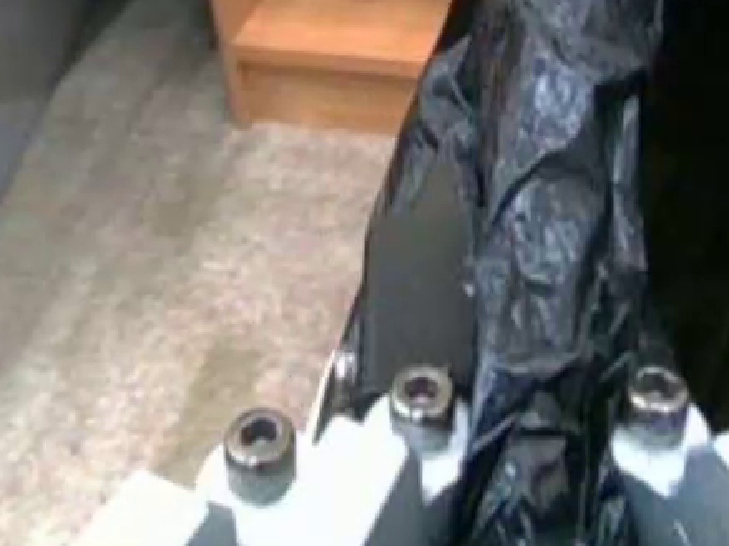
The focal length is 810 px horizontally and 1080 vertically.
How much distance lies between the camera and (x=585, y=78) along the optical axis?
0.101 meters

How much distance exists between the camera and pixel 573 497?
0.290ft

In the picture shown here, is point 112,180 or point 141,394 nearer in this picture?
point 141,394

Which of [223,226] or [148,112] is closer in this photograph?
[223,226]

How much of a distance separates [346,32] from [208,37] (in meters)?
0.222

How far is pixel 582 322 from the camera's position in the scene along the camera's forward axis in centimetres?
9.3

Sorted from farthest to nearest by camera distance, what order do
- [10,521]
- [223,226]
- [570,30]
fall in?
1. [223,226]
2. [10,521]
3. [570,30]

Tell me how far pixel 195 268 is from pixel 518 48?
57.3 cm

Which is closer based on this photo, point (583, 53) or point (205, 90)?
point (583, 53)

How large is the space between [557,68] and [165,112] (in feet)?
2.395

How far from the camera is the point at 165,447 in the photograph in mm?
553

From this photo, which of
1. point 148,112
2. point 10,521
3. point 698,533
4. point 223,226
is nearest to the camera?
point 698,533

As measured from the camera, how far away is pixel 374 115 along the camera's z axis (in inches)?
28.19

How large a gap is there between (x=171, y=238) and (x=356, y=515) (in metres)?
0.624

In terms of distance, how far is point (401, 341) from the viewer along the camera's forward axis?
3.99 inches

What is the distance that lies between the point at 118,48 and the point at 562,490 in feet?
2.832

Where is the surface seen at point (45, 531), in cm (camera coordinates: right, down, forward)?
(-19.9, 12.1, 52.8)

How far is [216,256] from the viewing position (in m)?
0.662

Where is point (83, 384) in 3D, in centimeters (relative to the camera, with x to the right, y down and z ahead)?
(-20.0, 5.9, 59.8)

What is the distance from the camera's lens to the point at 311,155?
0.723 metres

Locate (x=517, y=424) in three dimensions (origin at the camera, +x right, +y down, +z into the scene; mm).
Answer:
(17, 12, 90)

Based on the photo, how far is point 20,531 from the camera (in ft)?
1.741

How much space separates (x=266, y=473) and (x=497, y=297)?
0.030 m
